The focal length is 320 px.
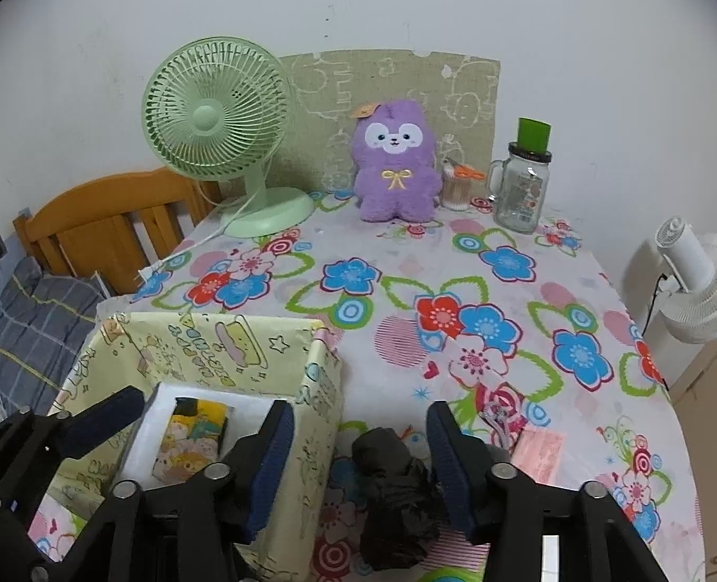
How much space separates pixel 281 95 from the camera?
1.169 ft

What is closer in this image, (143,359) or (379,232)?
(143,359)

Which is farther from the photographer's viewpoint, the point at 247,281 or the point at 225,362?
the point at 247,281

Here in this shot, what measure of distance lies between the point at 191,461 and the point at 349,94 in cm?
59.4

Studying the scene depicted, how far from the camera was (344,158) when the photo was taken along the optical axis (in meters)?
0.599

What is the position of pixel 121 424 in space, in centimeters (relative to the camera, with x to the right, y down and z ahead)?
(-12.1, 6.3, 12.0)

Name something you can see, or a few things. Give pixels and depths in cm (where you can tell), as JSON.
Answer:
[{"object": "purple plush", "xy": [396, 165], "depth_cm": 47.4}, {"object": "green desk fan", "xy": [220, 125], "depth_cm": 35.1}, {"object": "cotton swab jar", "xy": [459, 186], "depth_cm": 52.0}, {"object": "black crumpled cloth", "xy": [396, 503], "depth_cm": 16.6}, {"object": "white fan", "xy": [703, 288]}, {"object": "pink packet", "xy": [538, 456], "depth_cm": 19.6}]

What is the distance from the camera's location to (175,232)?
0.702m

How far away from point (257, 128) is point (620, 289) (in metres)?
0.927

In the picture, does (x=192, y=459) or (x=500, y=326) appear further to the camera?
(x=500, y=326)

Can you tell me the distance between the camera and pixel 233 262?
0.450 metres

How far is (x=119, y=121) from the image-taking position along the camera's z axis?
20.69 inches

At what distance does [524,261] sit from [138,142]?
0.820m

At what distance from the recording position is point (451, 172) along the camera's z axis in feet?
1.691

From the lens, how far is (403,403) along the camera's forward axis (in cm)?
26.0

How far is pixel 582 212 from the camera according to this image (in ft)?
1.901

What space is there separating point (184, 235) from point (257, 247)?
0.394 meters

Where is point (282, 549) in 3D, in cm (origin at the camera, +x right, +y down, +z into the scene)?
(-3.5, 11.4, 10.6)
